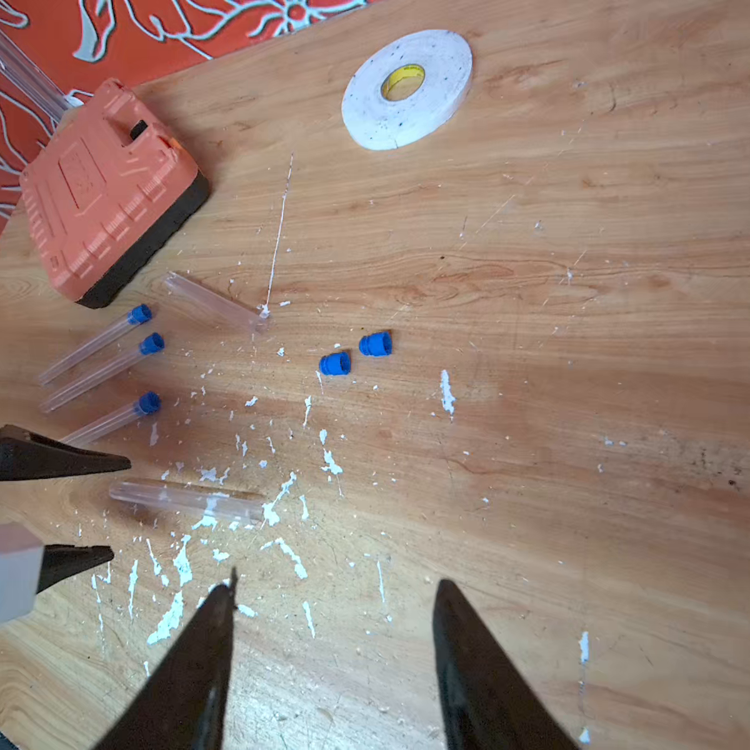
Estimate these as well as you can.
Operator: If the robot grabbed the test tube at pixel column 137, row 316 when it meant to grab the blue stopper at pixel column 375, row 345, did it err to the left or right?
[A] right
[B] left
Robot: [B]
Operator: If someone who confuses left with right were asked to point at the object on the right here, which would they point at, the test tube or the blue stopper?
[A] the test tube
[B] the blue stopper
Robot: [A]
